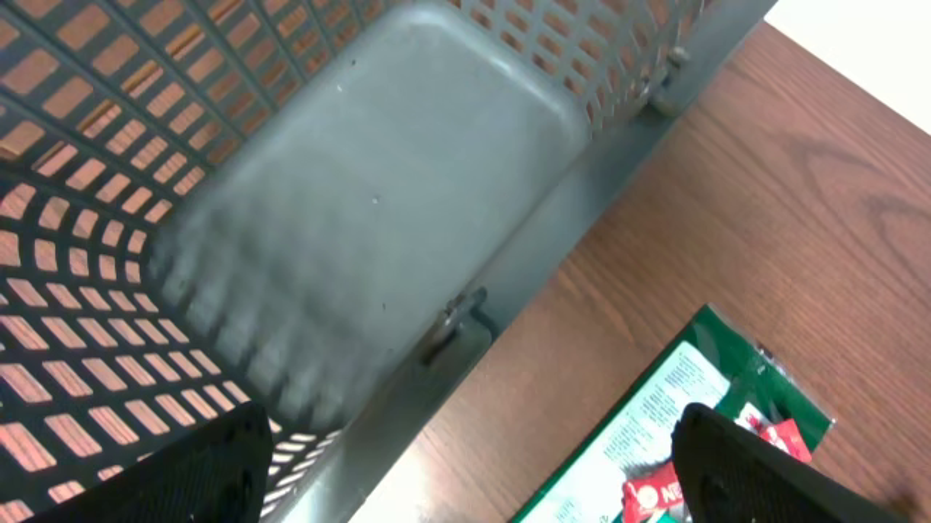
**Question:** I need to know whether the basket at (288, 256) is less than 7.1 inches from the hand's fingertips. (yes/no)
**Answer:** no

**Question:** Please say if the green packet is on the left or right of the tool.
**Answer:** right

**Question:** Along the approach axis only, how far from the fingertips to the green packet?
**Answer:** 9.8 inches

